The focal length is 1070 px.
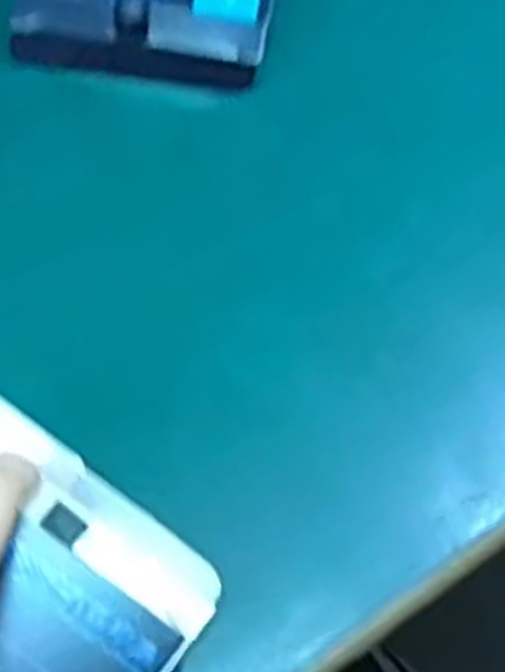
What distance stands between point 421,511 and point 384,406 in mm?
39

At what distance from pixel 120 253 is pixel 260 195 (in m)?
0.055

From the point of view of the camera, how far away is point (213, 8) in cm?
40.4

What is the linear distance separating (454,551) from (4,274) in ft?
0.549

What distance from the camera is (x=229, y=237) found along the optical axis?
37.3cm

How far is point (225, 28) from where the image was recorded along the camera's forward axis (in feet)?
1.317

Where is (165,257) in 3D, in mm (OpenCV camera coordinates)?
(-30, -26, 364)

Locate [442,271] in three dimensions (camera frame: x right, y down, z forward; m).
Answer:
(0.065, -0.021, 0.378)

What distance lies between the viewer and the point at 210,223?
1.222ft

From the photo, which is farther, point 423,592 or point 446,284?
point 446,284

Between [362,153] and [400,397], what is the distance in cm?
9.9

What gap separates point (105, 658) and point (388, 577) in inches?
3.61

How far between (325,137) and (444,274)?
6.7 centimetres

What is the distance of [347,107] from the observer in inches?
15.95

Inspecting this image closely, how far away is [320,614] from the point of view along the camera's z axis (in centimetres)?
30.1

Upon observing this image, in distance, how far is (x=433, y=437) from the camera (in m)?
0.336

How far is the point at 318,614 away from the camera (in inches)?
11.85

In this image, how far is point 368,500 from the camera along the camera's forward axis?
0.324m

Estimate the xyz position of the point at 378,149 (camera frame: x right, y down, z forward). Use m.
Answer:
(0.044, -0.066, 0.400)
